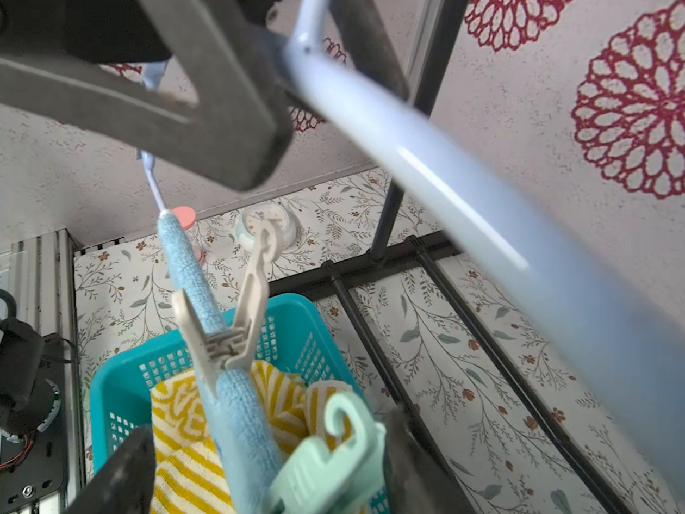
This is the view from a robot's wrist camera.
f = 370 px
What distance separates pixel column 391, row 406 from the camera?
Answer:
19.9 inches
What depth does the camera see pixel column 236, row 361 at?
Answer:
5.4 inches
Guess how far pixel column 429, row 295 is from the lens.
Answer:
24.8 inches
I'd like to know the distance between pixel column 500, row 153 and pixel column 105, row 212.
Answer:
28.7 inches
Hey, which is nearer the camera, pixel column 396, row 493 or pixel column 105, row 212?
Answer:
Pixel column 396, row 493
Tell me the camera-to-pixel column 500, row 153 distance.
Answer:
27.8 inches
